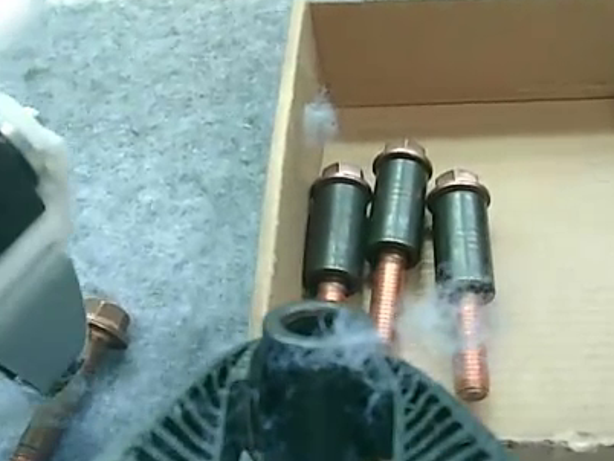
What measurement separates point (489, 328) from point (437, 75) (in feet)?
0.330

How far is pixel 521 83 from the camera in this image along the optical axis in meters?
0.254

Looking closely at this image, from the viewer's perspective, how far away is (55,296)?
14.6 cm

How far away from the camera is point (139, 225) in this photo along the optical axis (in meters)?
0.248

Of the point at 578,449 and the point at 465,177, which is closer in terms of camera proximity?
the point at 578,449

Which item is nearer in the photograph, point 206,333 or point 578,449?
point 578,449

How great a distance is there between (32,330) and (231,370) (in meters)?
0.052

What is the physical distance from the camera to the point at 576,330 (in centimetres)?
20.2

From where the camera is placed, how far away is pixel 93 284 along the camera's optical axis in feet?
0.768

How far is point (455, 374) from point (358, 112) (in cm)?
11.7

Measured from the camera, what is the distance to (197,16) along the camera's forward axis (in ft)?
1.053

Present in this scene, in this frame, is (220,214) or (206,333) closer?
(206,333)

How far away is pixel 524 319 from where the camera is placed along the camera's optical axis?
0.206m

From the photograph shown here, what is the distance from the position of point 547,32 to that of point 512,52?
0.045ft

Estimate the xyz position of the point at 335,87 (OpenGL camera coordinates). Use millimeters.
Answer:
(11, 54, -263)

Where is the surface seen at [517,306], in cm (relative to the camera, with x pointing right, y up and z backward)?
(6.5, -2.3, -20.9)

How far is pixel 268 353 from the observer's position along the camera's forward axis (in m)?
0.111

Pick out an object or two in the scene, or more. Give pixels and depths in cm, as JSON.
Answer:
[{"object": "sleeve", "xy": [310, 455], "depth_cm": 11.2}, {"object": "cardboard box", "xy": [518, 41], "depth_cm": 24.1}]
